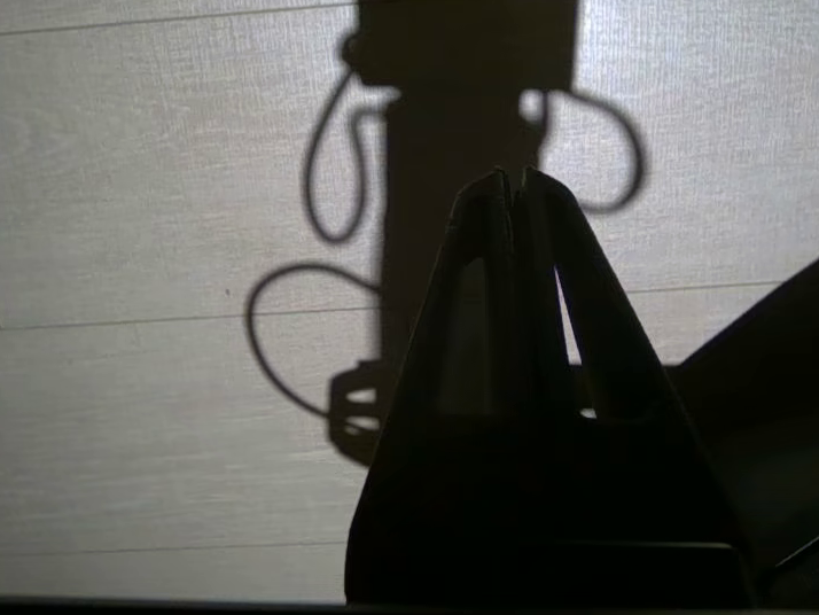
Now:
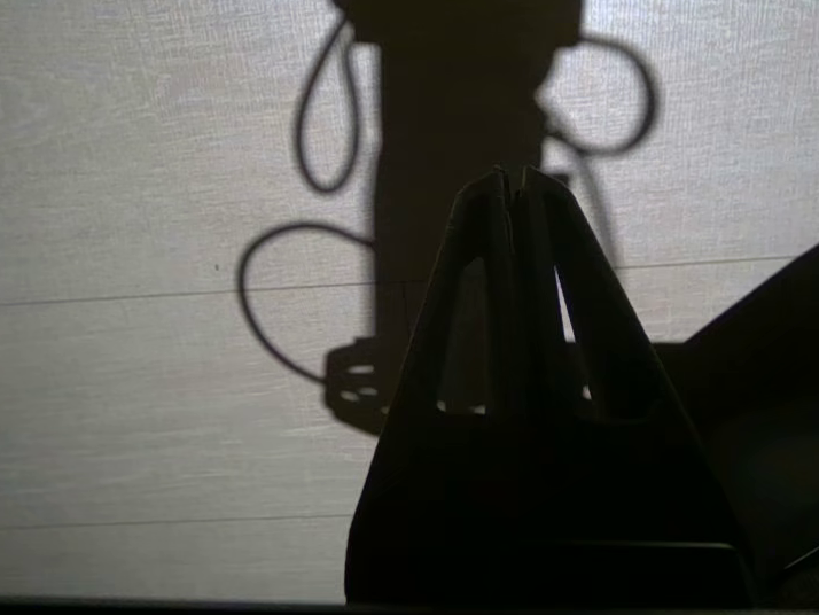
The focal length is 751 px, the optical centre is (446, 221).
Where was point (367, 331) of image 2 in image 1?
[371, 354]
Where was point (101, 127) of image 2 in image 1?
[122, 157]
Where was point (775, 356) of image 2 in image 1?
[766, 380]
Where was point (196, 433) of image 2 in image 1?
[202, 457]
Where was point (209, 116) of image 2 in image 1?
[224, 146]
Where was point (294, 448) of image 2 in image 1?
[297, 472]
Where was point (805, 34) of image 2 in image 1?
[783, 71]
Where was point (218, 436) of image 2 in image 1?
[224, 460]
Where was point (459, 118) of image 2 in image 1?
[459, 149]
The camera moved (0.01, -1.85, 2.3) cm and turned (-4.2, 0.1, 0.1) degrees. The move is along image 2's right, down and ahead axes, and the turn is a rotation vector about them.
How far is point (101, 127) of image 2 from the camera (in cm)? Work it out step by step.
Same point in image 1: (122, 157)
Lens distortion: small
With the camera's turn undone = (122, 157) rotated by (4.2, -0.1, -0.1) degrees = (117, 102)
Disparity in y = 102 − 127 = -25 px
Pixels from centre = 102 − 221 = -119 px
Depth = (focal length × move down − pixels from centre × move ahead) / disparity = (751 × (-1.85) − (-119) × 2.3) / (-25) = (-1389.35 − (-273.7)) / (-25) = -1115.65 / (-25) = 44.6 cm
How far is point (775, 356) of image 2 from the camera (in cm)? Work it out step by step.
Same point in image 1: (766, 380)
Lens distortion: small
With the camera's turn undone = (766, 380) rotated by (4.2, -0.1, -0.1) degrees = (761, 323)
Disparity in y = 323 − 356 = -33 px
Pixels from centre = 323 − 221 = 102 px
Depth = (focal length × move down − pixels from centre × move ahead) / disparity = (751 × (-1.85) − 102 × 2.3) / (-33) = (-1389.35 − 234.6) / (-33) = -1623.95 / (-33) = 49.2 cm
